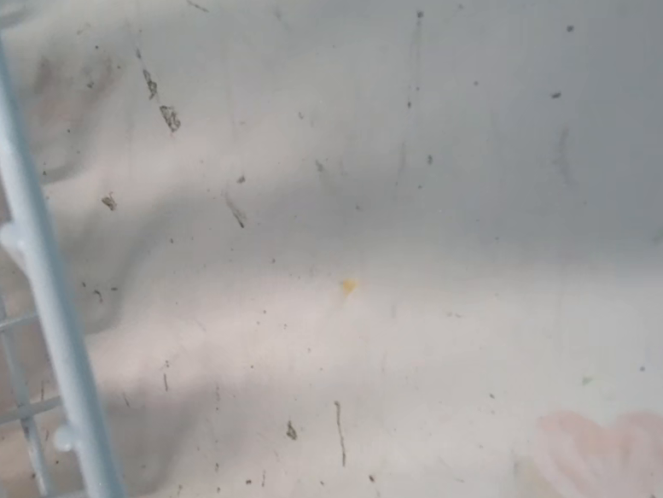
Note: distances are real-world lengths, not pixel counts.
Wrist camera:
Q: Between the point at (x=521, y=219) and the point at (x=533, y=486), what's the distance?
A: 7 centimetres
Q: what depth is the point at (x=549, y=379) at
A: 19 centimetres
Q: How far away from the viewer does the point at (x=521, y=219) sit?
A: 19 centimetres
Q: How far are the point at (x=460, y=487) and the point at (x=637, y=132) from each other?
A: 11 centimetres
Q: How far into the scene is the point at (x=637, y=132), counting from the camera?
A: 19 centimetres
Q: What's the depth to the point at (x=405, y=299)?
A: 19 centimetres
